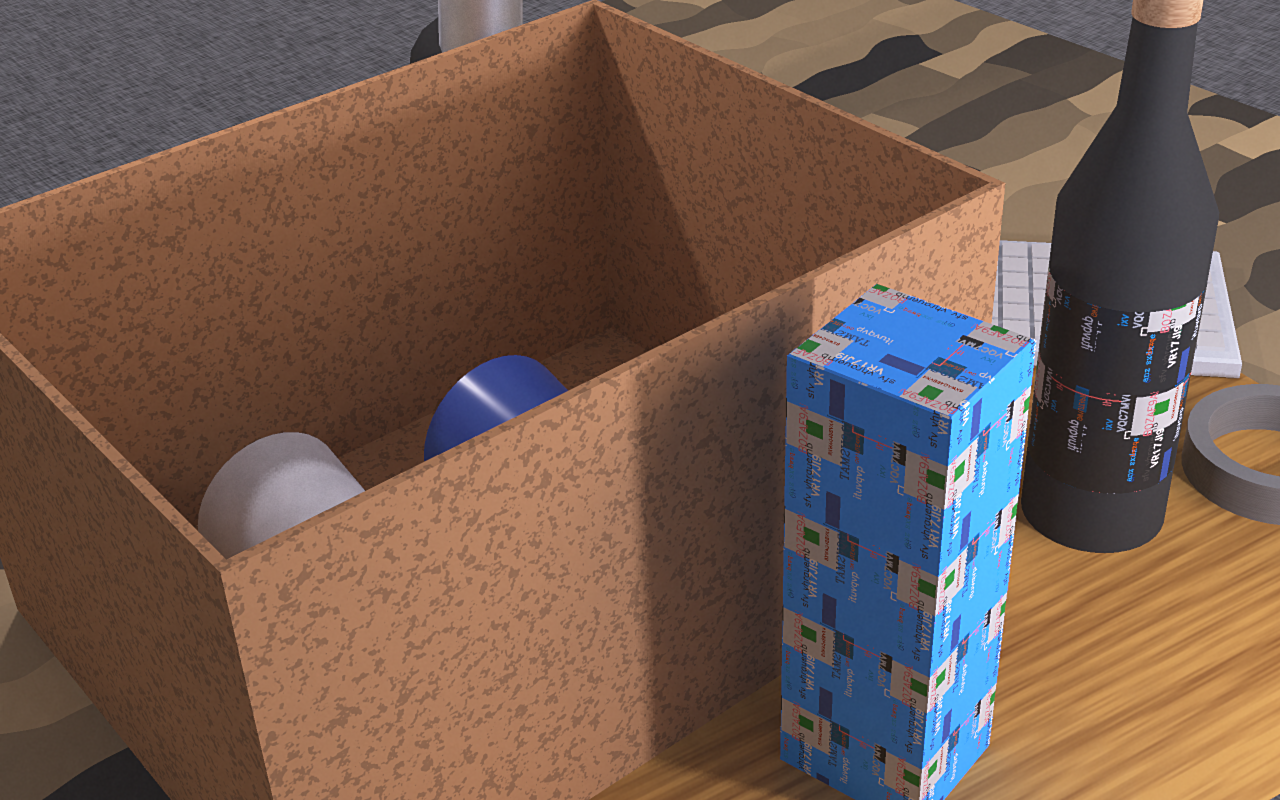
what's the gap in depth from the bottle at x=1123, y=303 to the surface at x=697, y=31
(Unit: inches) -> ~26.0 in
From this vantage point, how far off is the surface at x=852, y=675? (Unit: inches) -> ~28.9 in
Guess how far the box at x=898, y=542 is from the lens. (Unit: inches) -> ~26.7 in
Distance, the surface at x=187, y=711 to the bottle at x=1123, y=303? (Unit: inches) -> ~18.2 in
Which is farther from the spot the photo was taken from, the surface at x=528, y=661 or the surface at x=650, y=344? -> The surface at x=650, y=344
